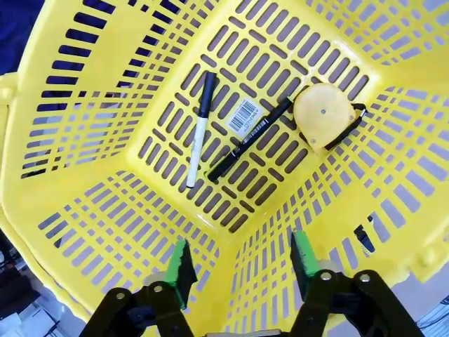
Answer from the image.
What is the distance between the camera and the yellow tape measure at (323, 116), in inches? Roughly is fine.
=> Around 9 in.
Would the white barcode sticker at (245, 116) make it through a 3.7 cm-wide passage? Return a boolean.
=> True
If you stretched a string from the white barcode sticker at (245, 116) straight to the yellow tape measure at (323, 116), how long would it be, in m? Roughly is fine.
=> Around 0.08 m.
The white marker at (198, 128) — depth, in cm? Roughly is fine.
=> Around 28 cm.
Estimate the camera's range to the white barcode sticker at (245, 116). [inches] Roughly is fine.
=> Around 11 in.
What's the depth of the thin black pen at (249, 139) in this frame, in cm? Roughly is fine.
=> Around 27 cm.
